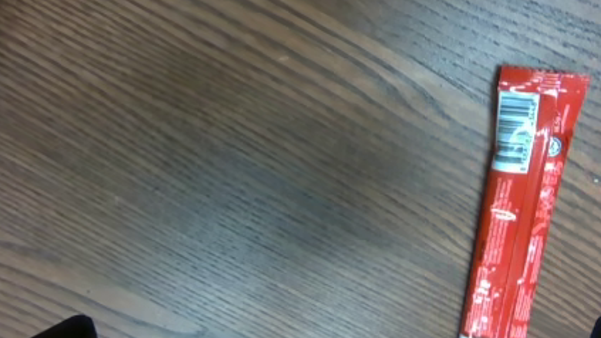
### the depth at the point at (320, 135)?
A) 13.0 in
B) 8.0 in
B

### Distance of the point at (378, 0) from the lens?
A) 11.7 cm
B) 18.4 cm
B

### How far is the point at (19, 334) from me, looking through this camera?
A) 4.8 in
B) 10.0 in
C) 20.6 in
B

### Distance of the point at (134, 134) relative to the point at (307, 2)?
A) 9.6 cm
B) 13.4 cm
A

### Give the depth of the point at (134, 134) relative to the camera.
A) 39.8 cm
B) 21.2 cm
B

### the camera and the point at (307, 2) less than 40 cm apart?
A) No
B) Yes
B

